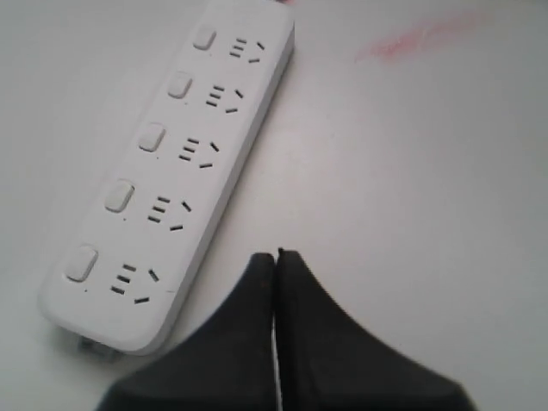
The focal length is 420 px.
Operator: depth from camera for the surface at [463, 349]
Roughly is fine.
Robot: Roughly 250 millimetres
Operator: Taking depth into account, what's the distance between the surface at [114, 292] and the surface at [475, 252]? Roughly is fine.
Robot: Roughly 216 millimetres
Operator: Estimate the distance that separates the surface at [93, 329] and the surface at [463, 349]. Roughly is fine.
Robot: Roughly 203 millimetres
Operator: What's the depth to the surface at [475, 252]? Roughly is fine.
Robot: Roughly 272 millimetres
Operator: closer to camera: the surface at [414, 115] or the surface at [78, 345]?
Robot: The surface at [78, 345]
Operator: Compute the depth of the surface at [93, 329] in camera coordinates. Roughly is fine.
Robot: Roughly 218 millimetres
Operator: In three-dimensional space, how far apart are the surface at [78, 345] and the surface at [414, 115]? Roughly is fine.
Robot: Roughly 264 millimetres
Operator: The surface at [114, 292]: less than 400 millimetres from camera?
Robot: Yes
